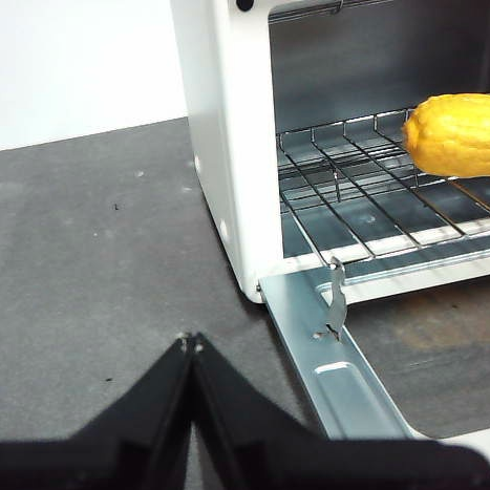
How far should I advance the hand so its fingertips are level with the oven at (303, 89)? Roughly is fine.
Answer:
about 35cm
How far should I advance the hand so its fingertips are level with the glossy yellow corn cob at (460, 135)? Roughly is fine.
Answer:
about 15cm
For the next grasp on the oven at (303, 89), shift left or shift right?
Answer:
right
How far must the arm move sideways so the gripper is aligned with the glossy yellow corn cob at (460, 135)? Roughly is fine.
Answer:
14cm right
